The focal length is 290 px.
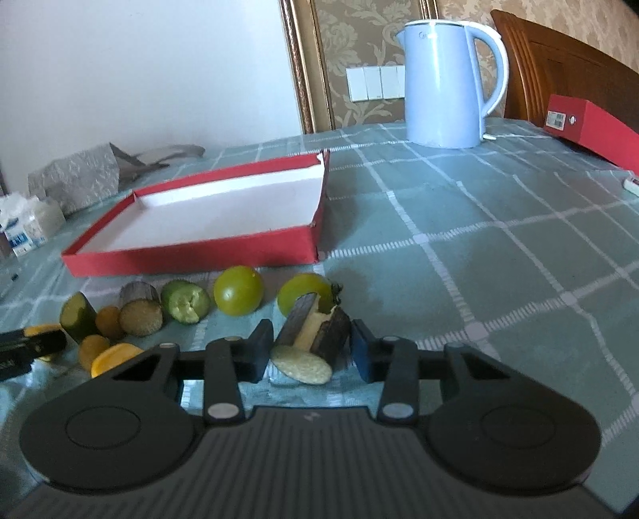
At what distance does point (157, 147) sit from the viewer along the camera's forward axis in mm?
781

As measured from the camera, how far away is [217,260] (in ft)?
0.792

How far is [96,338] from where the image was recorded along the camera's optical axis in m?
0.169

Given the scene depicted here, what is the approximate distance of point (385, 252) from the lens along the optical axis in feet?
0.783

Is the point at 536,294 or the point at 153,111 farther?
the point at 153,111

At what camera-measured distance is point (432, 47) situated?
0.378 meters

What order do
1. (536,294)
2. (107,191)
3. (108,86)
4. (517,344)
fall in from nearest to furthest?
(517,344)
(536,294)
(107,191)
(108,86)

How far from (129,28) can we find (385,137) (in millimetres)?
806

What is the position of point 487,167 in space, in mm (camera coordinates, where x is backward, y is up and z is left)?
(-360, 122, -253)

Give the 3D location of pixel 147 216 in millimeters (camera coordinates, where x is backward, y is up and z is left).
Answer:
(-394, 55, 242)

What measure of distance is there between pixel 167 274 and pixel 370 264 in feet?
0.609

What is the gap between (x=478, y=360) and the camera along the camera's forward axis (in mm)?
74

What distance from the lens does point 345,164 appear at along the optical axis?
1.417ft

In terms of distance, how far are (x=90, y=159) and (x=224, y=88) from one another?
41.6 centimetres

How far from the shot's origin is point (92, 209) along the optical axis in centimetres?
51.2

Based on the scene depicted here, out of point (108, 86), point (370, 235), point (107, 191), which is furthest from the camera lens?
point (108, 86)

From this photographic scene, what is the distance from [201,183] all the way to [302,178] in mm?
149

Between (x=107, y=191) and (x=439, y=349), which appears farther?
(x=107, y=191)

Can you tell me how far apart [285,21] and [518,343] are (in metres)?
0.760

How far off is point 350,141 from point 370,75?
268 millimetres

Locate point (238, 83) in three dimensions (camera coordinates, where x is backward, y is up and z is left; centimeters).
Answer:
(-71.3, 47.1, 19.8)

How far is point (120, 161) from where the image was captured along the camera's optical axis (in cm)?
53.1

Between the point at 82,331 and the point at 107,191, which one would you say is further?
the point at 107,191
